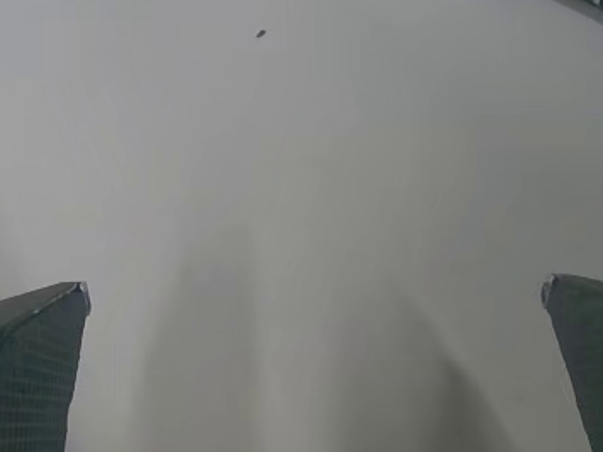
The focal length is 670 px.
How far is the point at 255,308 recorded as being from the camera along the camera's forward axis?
134 mm

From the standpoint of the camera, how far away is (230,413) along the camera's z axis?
4.73 inches

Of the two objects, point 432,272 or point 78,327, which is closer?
point 78,327

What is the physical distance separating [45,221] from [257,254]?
1.90 inches

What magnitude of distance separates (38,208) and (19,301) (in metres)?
0.07

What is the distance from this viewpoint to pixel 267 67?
176 millimetres

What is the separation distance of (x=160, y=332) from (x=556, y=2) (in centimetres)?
14.2

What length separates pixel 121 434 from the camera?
118 millimetres

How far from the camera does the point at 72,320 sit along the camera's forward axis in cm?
9.1

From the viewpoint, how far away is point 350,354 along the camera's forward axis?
0.418 feet

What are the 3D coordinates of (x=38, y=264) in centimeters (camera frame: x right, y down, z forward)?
(-5.6, 0.8, 13.9)

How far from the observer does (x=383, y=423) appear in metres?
0.12

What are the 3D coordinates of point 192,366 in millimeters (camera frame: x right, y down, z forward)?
(-21, 27, 126)

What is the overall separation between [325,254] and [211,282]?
2.4cm

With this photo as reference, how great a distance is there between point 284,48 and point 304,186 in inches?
1.90

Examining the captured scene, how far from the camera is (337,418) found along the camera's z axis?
4.69 inches

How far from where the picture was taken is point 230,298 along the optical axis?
0.443 feet

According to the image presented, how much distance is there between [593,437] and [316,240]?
0.227ft

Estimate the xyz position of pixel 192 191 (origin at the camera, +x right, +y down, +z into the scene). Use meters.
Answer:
(-0.025, -0.008, 0.151)
